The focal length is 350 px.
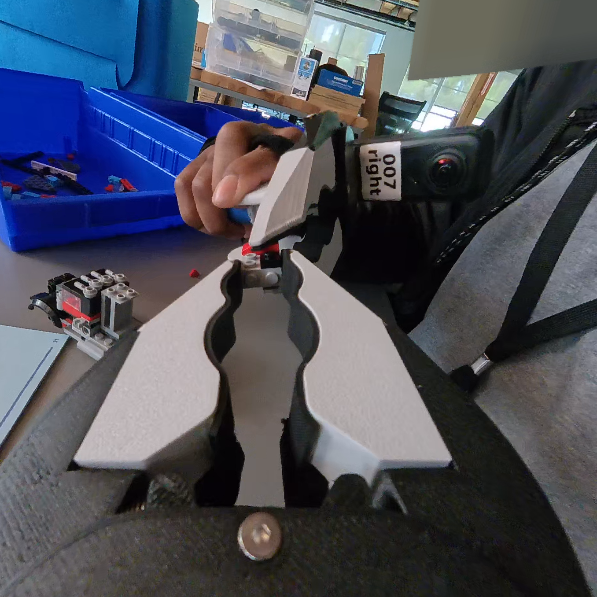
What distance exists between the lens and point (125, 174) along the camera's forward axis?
468 millimetres

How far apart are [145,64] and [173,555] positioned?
688 mm

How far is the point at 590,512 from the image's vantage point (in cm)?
18.3

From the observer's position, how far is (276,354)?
0.286 metres

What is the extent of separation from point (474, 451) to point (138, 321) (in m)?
0.235

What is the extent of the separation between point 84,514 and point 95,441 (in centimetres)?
1.3

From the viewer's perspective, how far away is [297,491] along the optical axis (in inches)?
7.68

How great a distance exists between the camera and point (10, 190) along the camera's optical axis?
0.346 m

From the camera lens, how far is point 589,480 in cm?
18.7

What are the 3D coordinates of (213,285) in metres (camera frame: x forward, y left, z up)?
(0.111, 0.028, 0.004)

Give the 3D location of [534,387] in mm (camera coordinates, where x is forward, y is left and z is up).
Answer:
(226, -135, -52)

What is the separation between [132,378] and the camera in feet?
0.250

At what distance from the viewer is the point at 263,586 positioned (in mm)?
45

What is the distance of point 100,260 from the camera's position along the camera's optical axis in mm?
313

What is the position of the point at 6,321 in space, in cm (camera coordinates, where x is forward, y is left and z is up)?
(21.8, 20.0, -1.6)

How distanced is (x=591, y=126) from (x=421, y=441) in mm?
260
